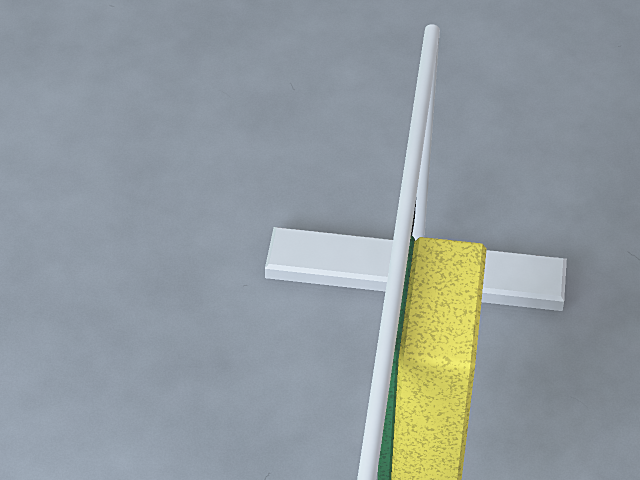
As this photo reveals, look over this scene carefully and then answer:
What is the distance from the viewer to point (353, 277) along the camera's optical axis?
89.6cm

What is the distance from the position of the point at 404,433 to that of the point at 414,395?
0.028m

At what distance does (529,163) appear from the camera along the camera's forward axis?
96.5cm

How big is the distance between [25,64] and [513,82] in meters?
0.295

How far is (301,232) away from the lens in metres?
0.915

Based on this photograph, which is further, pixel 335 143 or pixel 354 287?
pixel 335 143

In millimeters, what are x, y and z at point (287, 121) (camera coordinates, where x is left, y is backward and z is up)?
(19, -987, 70)

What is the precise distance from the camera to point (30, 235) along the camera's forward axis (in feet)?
3.049

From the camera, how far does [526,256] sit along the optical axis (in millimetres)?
904

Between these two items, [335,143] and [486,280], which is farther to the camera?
[335,143]

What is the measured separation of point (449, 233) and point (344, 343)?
9.6 cm

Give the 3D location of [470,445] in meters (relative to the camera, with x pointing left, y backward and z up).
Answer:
(-0.075, -0.839, -0.103)

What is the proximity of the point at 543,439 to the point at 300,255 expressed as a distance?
16.5cm

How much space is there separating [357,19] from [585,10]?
143 mm

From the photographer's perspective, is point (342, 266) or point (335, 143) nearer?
point (342, 266)

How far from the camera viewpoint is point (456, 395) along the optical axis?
2.219 feet

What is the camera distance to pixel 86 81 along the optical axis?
1.009m

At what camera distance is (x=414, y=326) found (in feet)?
2.209

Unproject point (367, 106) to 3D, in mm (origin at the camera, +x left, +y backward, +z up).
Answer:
(-28, -995, 79)

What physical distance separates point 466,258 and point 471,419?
17.4 centimetres

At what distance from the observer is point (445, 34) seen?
40.80 inches
